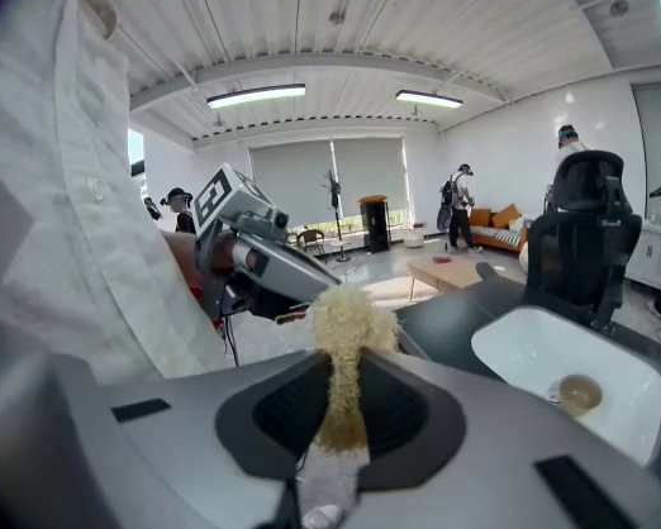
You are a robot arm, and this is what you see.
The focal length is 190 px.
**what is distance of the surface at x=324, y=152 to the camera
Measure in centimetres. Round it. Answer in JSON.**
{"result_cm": 347}

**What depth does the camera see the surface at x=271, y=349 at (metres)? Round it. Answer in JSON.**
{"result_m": 1.53}

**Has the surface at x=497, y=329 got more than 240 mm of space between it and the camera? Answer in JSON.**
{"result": true}

